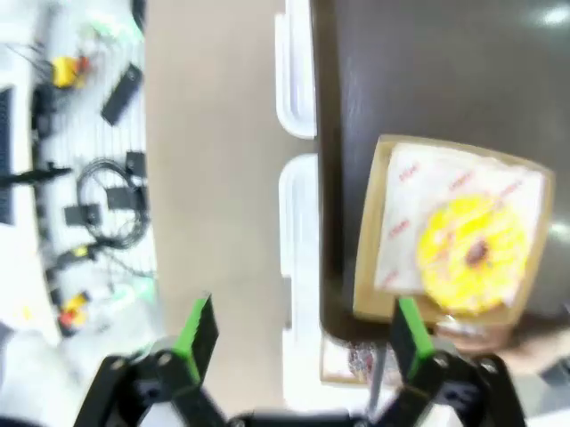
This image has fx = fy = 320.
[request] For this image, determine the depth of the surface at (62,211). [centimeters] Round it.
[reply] 75cm
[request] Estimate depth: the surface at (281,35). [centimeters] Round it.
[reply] 40cm
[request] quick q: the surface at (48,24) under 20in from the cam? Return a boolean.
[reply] false
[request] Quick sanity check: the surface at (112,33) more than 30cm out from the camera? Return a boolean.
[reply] true
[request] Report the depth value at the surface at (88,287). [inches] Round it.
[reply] 31in
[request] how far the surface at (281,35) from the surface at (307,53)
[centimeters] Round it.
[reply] 5cm
